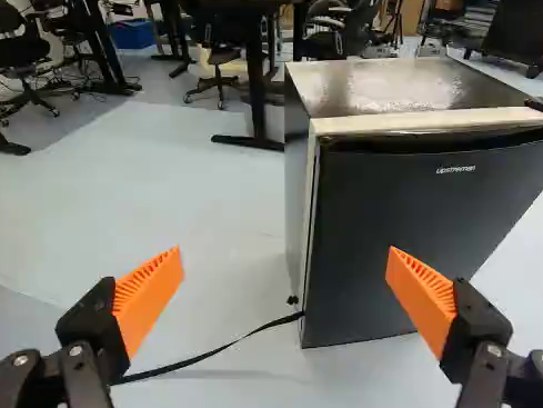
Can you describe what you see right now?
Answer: A dark mini fridge with a black strap attached stands on a pale floor between my two orange gripper fingers, with office chairs and desk legs in the background.
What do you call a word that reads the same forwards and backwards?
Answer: A palindrome
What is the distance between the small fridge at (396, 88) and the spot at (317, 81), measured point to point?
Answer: 0.16m
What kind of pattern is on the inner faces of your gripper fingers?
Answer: Parallel ridges
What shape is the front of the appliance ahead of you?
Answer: Rectangular
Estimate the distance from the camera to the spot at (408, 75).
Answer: 0.58m
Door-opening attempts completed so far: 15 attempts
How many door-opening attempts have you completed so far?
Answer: I have completed 15 attempts so far.
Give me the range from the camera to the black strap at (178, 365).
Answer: 0.88m
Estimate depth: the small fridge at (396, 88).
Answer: 0.52m
